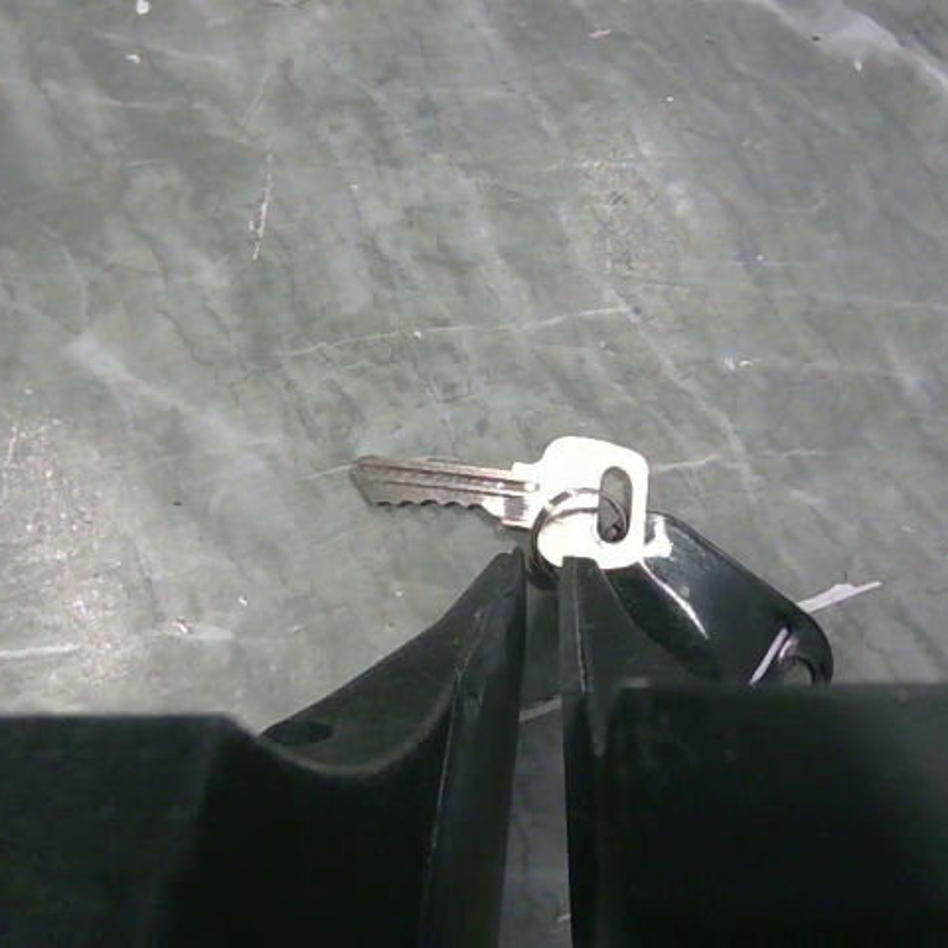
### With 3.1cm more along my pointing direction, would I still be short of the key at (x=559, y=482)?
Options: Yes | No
No

